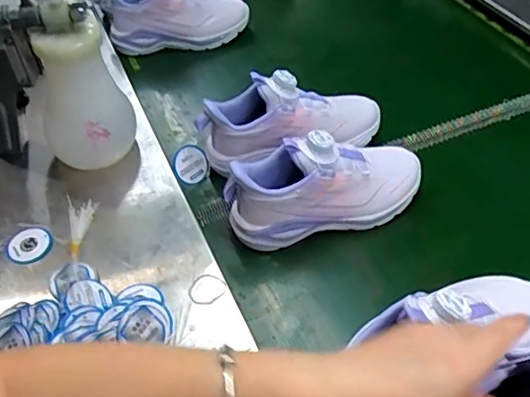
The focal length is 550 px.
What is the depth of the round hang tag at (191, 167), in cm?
67.8
